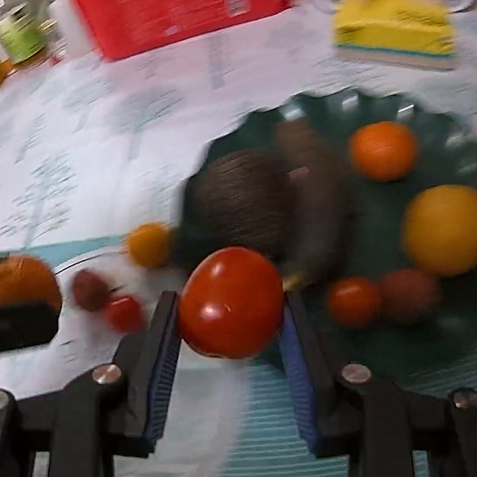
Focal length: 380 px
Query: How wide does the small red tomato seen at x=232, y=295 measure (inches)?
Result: 1.2 inches.
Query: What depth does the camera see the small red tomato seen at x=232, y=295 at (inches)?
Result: 4.2 inches.
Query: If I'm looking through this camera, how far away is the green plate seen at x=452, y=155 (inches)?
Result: 9.8 inches.
